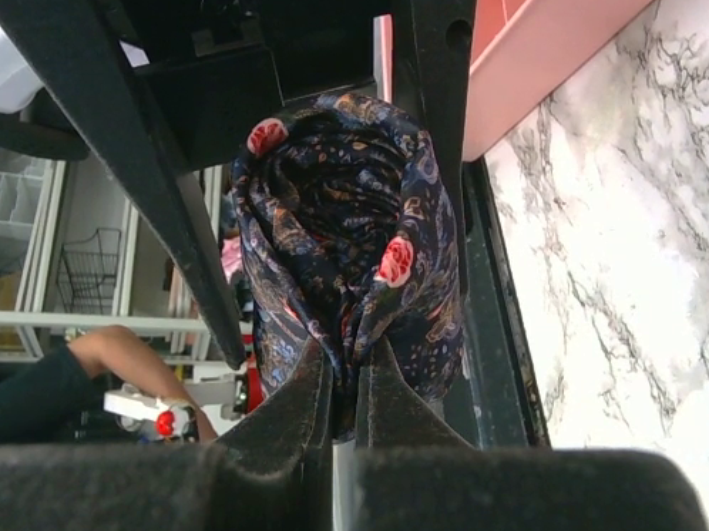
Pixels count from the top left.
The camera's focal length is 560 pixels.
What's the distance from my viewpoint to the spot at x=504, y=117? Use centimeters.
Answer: 46.2 centimeters, roughly.
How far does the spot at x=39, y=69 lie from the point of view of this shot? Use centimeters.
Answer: Somewhere near 13.0 centimeters.
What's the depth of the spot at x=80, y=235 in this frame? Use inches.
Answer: Roughly 89.5 inches.
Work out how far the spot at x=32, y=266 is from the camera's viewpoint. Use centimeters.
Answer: The camera is 212.2 centimeters from the spot at x=32, y=266.
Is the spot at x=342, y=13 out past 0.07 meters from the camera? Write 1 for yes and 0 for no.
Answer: 1
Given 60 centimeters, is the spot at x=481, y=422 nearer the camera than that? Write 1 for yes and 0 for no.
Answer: 1
